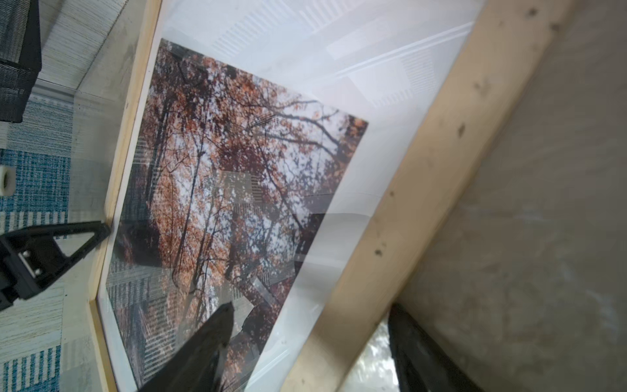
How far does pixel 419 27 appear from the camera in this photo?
0.289 feet

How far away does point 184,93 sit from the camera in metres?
0.188

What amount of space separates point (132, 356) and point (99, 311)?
135mm

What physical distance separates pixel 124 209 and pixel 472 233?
33.8 cm

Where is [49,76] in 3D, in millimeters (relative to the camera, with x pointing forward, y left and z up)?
(558, 661, 277)

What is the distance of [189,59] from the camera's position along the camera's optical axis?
0.609 feet

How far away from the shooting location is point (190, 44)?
185mm

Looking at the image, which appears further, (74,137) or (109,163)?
(74,137)

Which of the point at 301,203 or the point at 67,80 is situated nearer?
the point at 301,203

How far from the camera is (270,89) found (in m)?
0.132

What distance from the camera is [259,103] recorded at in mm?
137

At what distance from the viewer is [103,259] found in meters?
0.308

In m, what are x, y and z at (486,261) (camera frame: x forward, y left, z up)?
(0.080, -0.064, -0.023)

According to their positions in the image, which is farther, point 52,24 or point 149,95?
point 52,24

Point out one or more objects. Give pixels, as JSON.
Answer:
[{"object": "strip", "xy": [441, 162]}]

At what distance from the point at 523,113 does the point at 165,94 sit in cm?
25.7

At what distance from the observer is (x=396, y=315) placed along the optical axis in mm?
85

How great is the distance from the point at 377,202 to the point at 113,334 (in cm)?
36.5
